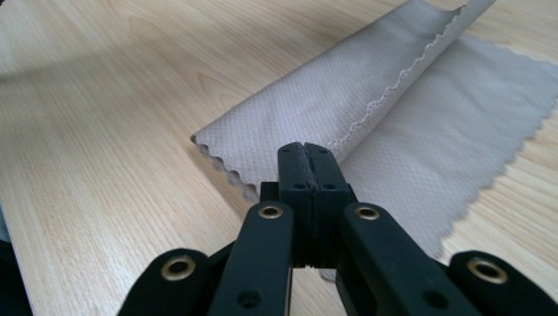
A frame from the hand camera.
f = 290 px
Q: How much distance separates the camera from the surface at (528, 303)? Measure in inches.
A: The surface at (528, 303) sits about 1.9 in away.
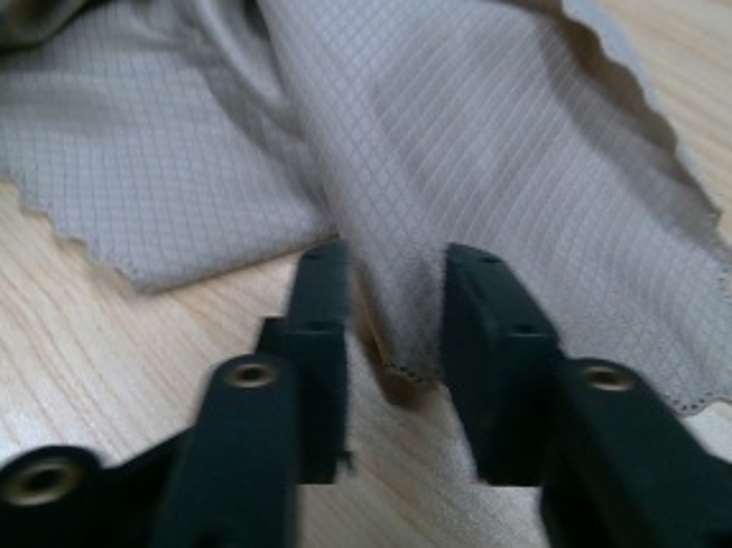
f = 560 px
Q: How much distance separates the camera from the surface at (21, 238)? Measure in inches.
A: The surface at (21, 238) sits about 4.8 in away.
